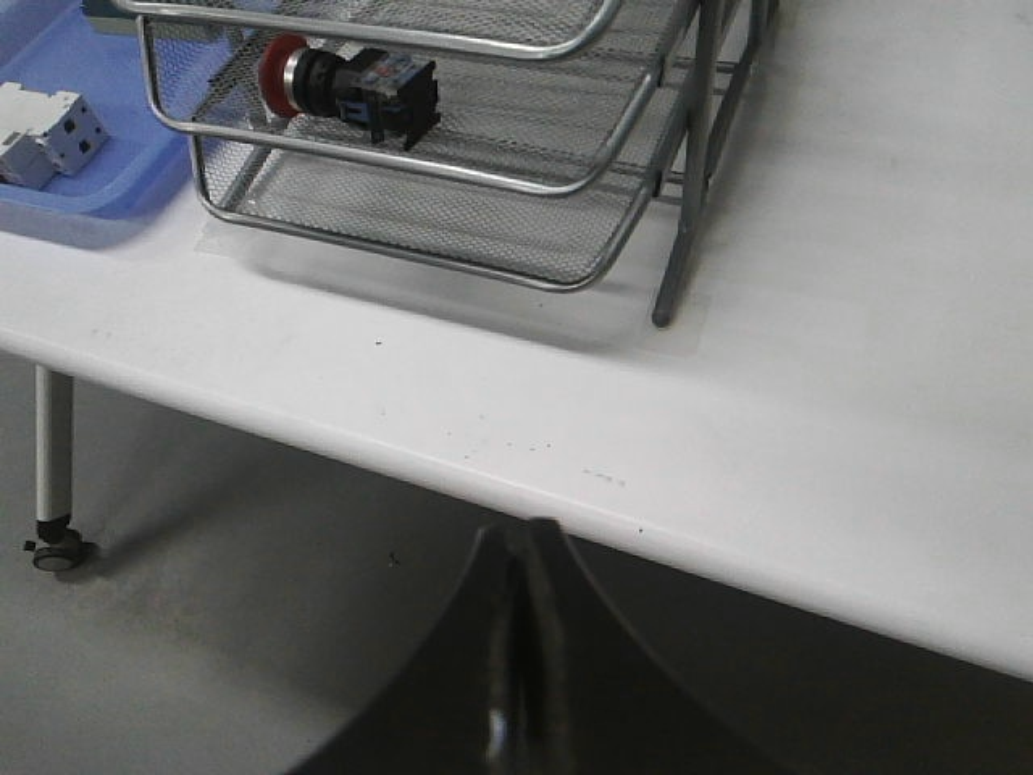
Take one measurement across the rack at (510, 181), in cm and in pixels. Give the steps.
Physical size ≈ 29.2 cm
Edges: (194, 163), (717, 163)
Size in the image = 717 − 194 = 523 px
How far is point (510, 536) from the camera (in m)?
0.110
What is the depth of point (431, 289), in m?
0.447
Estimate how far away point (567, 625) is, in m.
0.083
